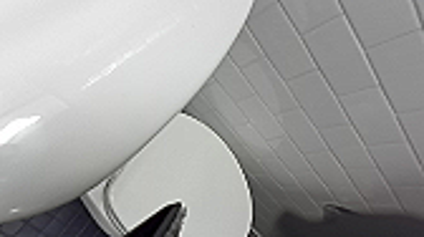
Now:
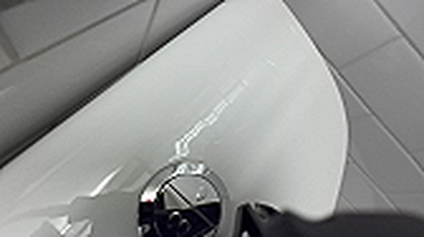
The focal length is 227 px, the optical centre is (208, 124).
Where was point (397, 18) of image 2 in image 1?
out of view
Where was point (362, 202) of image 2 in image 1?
[269, 98]
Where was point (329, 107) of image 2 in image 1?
out of view
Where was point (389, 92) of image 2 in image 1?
out of view
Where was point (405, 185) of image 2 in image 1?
[297, 72]
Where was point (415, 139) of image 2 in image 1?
[303, 24]
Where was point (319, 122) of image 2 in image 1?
out of view
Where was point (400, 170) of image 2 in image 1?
[294, 57]
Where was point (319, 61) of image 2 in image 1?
out of view
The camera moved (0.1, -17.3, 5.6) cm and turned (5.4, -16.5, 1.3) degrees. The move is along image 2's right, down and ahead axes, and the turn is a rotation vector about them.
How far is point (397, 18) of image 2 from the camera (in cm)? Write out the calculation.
In image 1: out of view, so can't triangulate
Estimated depth ≈ 24.2 cm
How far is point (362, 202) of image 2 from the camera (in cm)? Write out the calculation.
In image 1: (269, 98)
Lens distortion: small
With the camera's turn undone = (269, 98) rotated by (-5.4, 16.5, -1.3) degrees = (346, 115)
Disparity in y = 115 - 202 = -87 px
Pixels from centre = 115 - 124 = -9 px
Depth = (focal length * move down - pixels from centre * move ahead) / disparity = (227 * (-17.3) - (-9) * 5.6) / (-87) = (-3927.1 - (-50.4)) / (-87) = -3876.7 / (-87) = 44.6 cm
